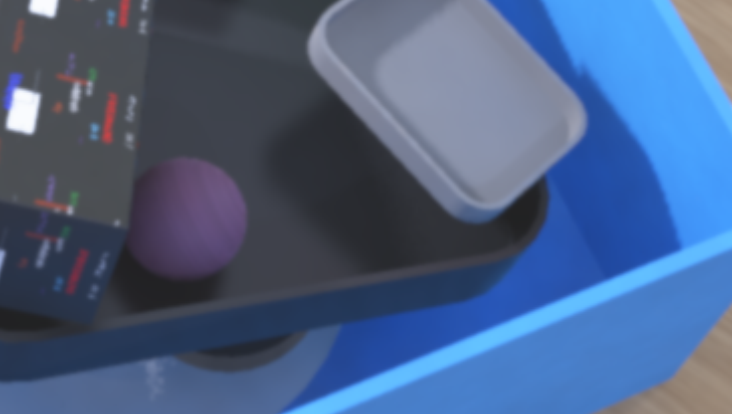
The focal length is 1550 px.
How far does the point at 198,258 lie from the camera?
70.3cm

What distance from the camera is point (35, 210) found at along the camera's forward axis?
0.612m

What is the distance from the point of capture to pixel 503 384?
0.714 m

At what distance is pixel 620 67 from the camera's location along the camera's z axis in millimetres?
786

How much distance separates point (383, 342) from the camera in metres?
0.875

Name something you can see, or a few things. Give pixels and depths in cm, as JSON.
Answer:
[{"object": "ball", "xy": [186, 220], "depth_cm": 69.6}, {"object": "tray", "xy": [447, 85], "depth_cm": 76.3}]

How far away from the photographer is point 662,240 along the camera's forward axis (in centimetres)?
81.0

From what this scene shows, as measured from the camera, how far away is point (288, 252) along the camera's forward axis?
76.2 centimetres
